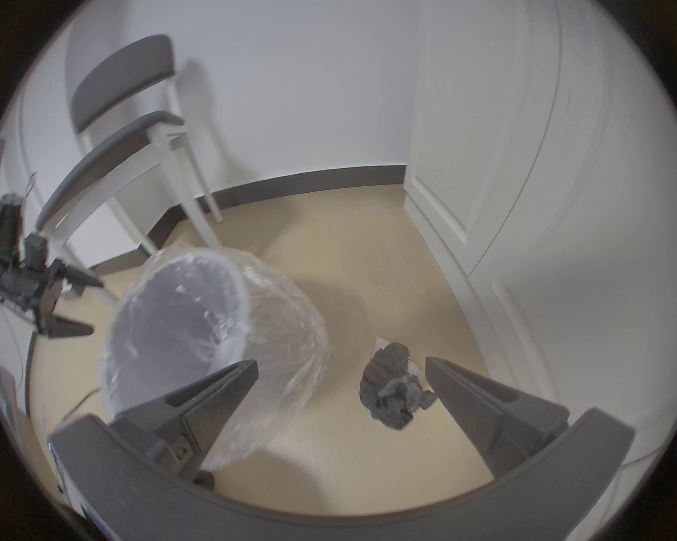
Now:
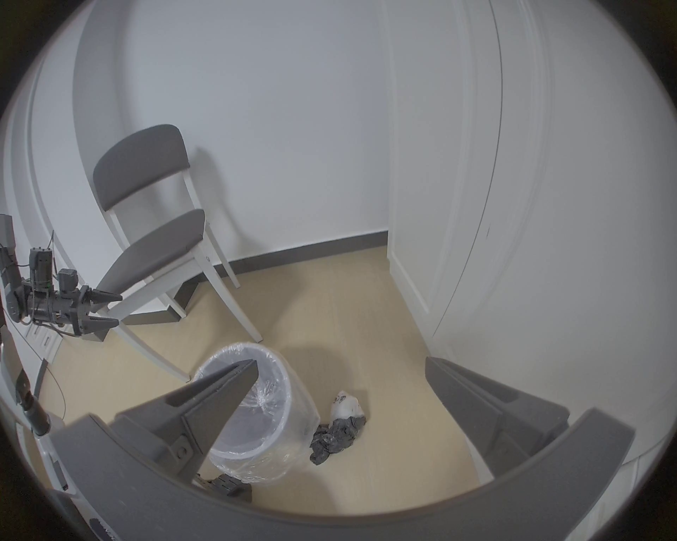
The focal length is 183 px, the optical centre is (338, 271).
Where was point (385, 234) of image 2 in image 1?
[400, 167]
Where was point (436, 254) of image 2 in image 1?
[486, 152]
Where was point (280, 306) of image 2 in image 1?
[267, 239]
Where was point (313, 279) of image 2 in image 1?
[310, 211]
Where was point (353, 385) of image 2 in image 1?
[357, 338]
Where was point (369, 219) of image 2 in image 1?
[382, 148]
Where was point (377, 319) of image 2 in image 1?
[390, 257]
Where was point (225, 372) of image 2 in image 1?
on the gripper
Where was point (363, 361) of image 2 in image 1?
[371, 306]
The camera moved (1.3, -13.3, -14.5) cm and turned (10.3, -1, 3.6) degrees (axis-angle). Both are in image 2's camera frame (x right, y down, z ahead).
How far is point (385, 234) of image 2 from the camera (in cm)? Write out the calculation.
In image 1: (400, 167)
Lens distortion: too large to triangulate
Depth by eye ~ 92.7 cm
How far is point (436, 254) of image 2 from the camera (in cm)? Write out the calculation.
In image 1: (486, 152)
Lens distortion: too large to triangulate
Depth by eye ~ 38.9 cm
